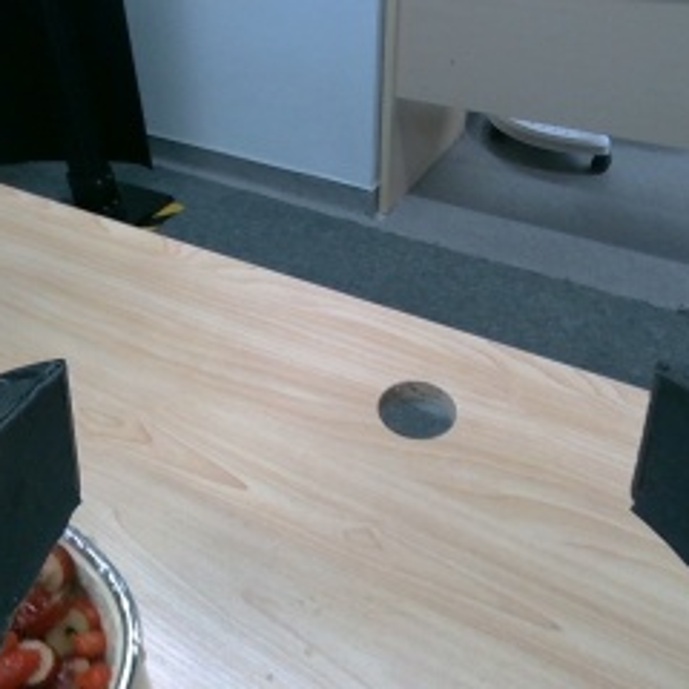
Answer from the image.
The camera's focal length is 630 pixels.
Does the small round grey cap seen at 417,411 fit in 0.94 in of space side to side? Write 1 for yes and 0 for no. 0
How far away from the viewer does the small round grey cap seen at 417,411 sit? 40.0 cm.
